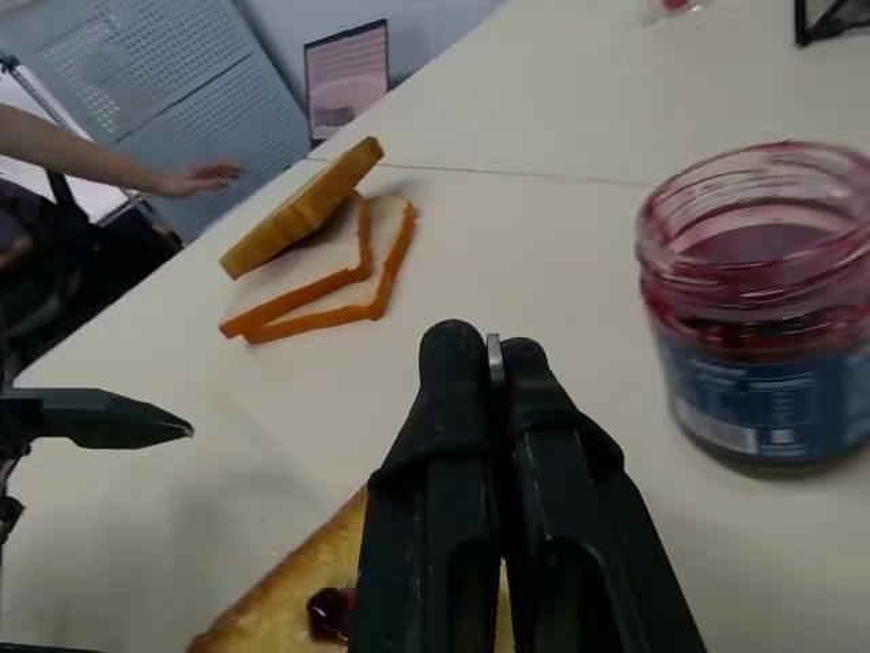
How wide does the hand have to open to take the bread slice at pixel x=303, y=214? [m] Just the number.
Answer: 0.025
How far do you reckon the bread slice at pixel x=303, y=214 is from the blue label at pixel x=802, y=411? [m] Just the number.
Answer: 0.285
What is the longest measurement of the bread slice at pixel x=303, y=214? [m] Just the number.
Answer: 0.148
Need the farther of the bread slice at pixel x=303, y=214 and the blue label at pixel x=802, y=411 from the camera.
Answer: bread slice
